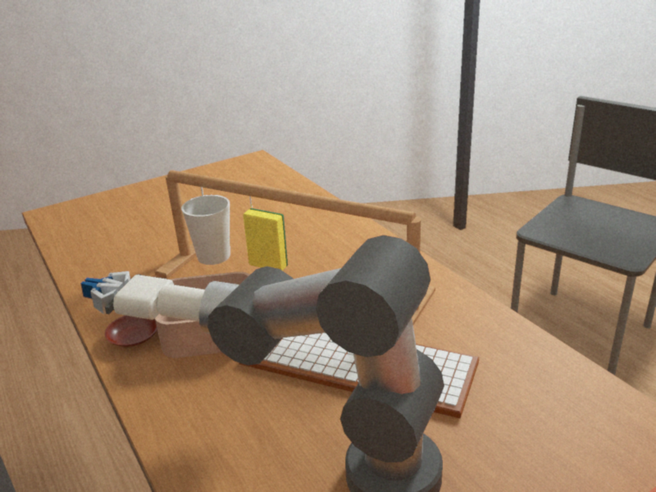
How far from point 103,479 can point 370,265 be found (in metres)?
1.689

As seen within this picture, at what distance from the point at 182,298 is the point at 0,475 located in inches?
43.94

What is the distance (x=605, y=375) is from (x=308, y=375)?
0.450m

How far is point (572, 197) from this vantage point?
8.301ft

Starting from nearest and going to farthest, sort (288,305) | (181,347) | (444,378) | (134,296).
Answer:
1. (288,305)
2. (134,296)
3. (444,378)
4. (181,347)

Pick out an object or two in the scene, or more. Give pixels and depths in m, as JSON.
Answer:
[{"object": "cup", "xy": [208, 227], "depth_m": 1.192}]

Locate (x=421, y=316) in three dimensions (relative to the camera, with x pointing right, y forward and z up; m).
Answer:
(0.163, 1.144, -0.123)

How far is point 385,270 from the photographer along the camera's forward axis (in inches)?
26.67

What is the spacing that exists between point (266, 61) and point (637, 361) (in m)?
2.111

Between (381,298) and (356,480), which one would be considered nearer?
(381,298)

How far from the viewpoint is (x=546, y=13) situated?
3182 millimetres

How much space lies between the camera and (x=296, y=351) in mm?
1050

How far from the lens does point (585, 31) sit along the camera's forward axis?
3238mm

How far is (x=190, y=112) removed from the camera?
10.830 feet

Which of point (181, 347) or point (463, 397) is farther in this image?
point (181, 347)

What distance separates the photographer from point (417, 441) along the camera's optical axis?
2.375ft

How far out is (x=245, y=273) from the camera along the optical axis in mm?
1165

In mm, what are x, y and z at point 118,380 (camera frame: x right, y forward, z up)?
(-332, 1036, -212)
